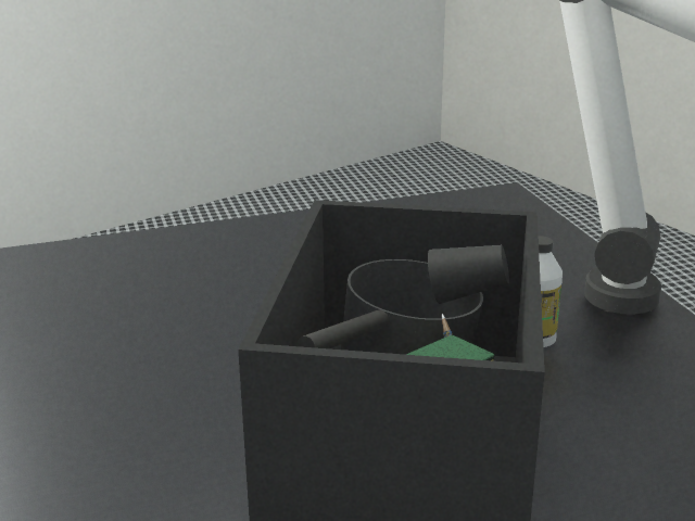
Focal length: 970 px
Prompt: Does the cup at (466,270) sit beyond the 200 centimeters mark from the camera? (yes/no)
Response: No.

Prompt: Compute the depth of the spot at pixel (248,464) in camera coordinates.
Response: Roughly 102.0 centimeters.

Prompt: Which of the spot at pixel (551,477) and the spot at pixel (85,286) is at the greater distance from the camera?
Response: The spot at pixel (85,286).

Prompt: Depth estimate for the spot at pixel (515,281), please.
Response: Roughly 130.6 centimeters.

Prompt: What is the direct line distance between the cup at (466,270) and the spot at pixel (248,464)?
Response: Roughly 35.6 centimeters.

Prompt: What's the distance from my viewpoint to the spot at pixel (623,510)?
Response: Roughly 106.6 centimeters.

